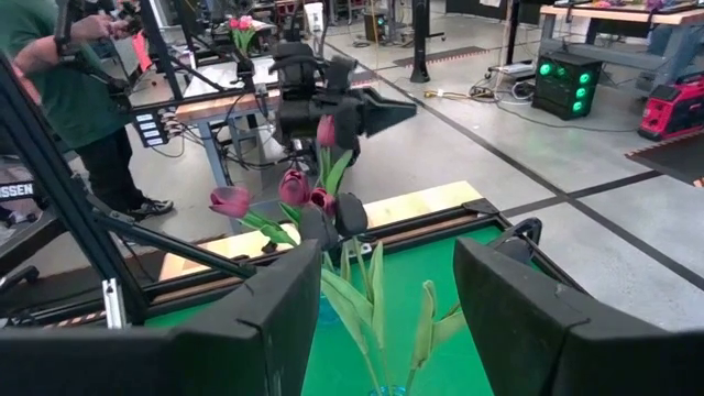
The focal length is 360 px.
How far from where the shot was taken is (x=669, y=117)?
2480mm

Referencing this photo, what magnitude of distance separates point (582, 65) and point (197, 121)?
289.5 centimetres

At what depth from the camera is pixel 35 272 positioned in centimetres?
206.3

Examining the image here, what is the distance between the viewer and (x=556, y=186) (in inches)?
89.98

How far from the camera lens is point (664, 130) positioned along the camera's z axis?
2.54 m

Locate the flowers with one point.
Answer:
(319,198)

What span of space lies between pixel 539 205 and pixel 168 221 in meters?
2.34

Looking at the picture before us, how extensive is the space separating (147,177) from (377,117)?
9.667ft

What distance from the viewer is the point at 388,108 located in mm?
512

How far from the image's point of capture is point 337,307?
34.4cm

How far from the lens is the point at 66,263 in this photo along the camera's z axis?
2130 millimetres

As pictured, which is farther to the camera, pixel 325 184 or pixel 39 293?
pixel 39 293

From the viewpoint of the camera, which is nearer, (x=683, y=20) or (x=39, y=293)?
(x=39, y=293)

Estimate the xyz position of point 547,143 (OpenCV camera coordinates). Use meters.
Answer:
(1.524, -0.399, 2.770)

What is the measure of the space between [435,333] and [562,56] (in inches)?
136.75

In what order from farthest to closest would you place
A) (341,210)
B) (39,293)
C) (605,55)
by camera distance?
(605,55) → (39,293) → (341,210)

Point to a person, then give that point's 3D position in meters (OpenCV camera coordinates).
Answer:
(66,99), at (-1.245, -0.418, 1.561)

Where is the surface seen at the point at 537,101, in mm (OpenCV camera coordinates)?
(1733, -866, 3315)

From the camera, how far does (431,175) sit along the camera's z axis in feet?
8.42
